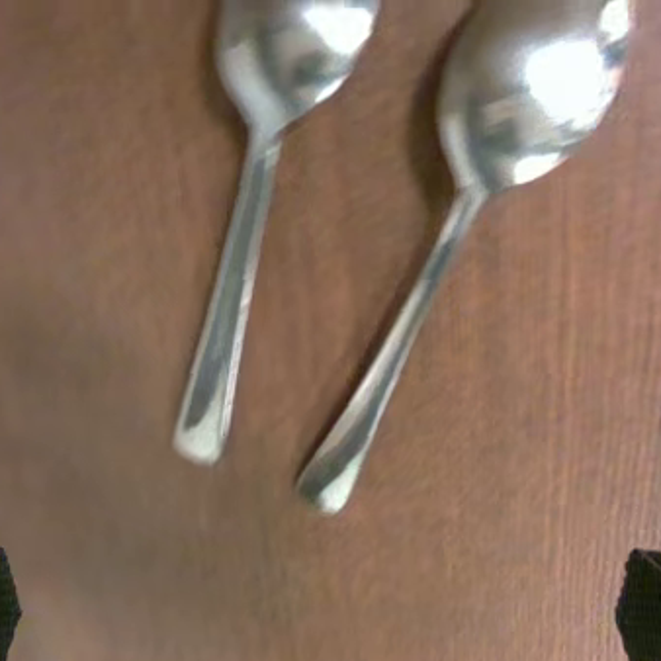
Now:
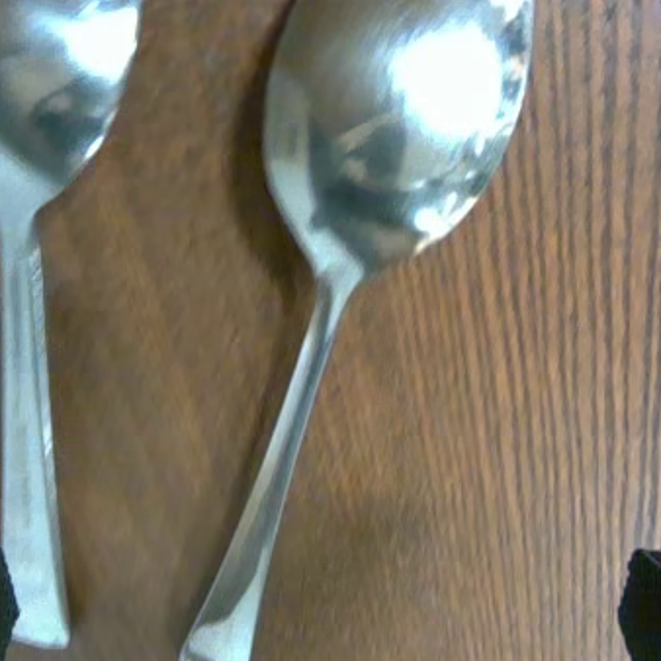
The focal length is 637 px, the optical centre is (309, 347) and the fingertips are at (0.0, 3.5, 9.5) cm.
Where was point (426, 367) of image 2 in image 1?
[522, 274]
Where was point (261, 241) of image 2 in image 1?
[421, 167]
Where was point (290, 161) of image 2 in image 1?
[455, 112]
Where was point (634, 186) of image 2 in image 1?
out of view
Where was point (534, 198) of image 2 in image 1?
[616, 158]
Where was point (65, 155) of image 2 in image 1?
[304, 96]
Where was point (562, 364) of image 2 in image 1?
[618, 284]
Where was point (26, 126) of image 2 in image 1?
[283, 74]
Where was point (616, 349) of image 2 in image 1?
[660, 275]
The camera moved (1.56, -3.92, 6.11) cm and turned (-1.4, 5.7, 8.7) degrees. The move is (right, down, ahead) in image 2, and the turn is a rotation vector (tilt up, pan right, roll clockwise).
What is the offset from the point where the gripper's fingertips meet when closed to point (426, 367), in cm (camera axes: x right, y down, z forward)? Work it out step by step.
In image 1: (522, 274)
Lens distortion: small
Without the rotation = (522, 274) rotated by (1.4, -5.7, -8.7) degrees = (440, 234)
Parallax in y = 234 - 367 = -133 px
Pixels from centre = 234 - 347 = -113 px
Depth = (focal length * move down - pixels from centre * move ahead) / parallax = (637 * (-3.92) - (-113) * 6.11) / (-133) = (-2497.04 - (-690.43)) / (-133) = -1806.61 / (-133) = 13.6 cm
Right of the camera = (x - centre x) * depth / focal length = (426 - 309) * 13.6 / 637 = 2.5 cm
Down from the camera = (y - centre y) * depth / focal length = (367 - 347) * 13.6 / 637 = 0.4 cm
From the fingertips = (right, down, depth) - fingertips = (2.5, 0.4, 13.6) - (0.0, 3.5, 9.5) = (2.5, -3.1, 4.1) cm
Between the fingers? no
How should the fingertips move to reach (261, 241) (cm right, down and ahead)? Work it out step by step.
In image 1: (421, 167)
Lens distortion: small
Without the rotation = (421, 167) rotated by (1.4, -5.7, -8.7) degrees = (328, 142)
Parallax in y = 142 - 241 = -99 px
Pixels from centre = 142 - 347 = -205 px
Depth = (focal length * move down - pixels from centre * move ahead) / parallax = (637 * (-3.92) - (-205) * 6.11) / (-99) = (-2497.04 - (-1252.55)) / (-99) = -1244.49 / (-99) = 12.6 cm
Right of the camera = (x - centre x) * depth / focal length = (261 - 309) * 12.6 / 637 = -0.9 cm
Down from the camera = (y - centre y) * depth / focal length = (241 - 347) * 12.6 / 637 = -2.1 cm
From the fingertips = (right, down, depth) - fingertips = (-0.9, -2.1, 12.6) - (0.0, 3.5, 9.5) = (-0.9, -5.6, 3.1) cm
Between the fingers? no
